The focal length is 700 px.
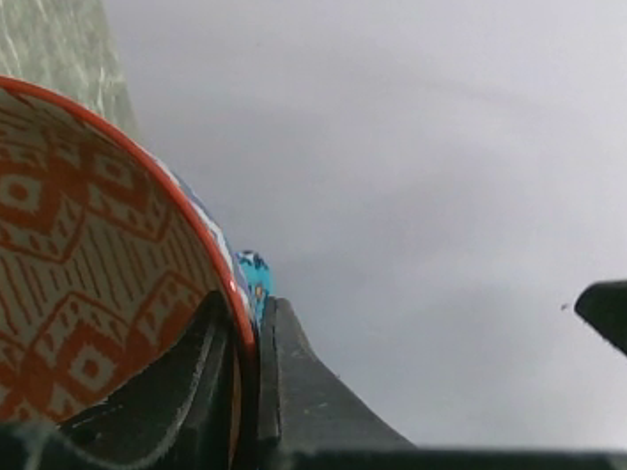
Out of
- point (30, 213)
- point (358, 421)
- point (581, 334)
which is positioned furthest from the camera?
point (581, 334)

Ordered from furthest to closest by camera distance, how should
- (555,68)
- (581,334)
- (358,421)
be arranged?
1. (581,334)
2. (555,68)
3. (358,421)

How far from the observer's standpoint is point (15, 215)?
159mm

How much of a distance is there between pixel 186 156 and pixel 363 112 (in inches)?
5.78

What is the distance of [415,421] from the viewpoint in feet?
1.961

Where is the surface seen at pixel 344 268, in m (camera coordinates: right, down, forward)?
(0.025, 0.028, 0.574)

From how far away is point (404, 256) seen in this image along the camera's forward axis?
0.569 m

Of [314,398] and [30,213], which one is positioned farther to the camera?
[30,213]

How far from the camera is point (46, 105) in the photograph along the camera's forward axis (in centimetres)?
12.9

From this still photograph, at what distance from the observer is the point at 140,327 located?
0.526ft

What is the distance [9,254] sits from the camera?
164mm

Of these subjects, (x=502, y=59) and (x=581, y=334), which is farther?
(x=581, y=334)

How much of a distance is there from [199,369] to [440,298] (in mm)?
492

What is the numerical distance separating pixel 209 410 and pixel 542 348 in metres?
0.535

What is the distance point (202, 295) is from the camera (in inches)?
5.83

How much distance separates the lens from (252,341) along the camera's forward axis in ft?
0.384

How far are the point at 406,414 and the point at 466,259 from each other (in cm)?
14.3

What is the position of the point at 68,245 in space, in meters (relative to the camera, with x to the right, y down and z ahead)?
(-0.058, 0.002, 0.161)

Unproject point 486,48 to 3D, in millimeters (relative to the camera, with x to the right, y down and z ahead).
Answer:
(131, -141, 531)

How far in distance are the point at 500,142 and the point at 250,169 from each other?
0.198 metres

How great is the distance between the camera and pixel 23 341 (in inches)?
6.67

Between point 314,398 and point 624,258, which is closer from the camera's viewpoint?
point 314,398

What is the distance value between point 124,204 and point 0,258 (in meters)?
0.039
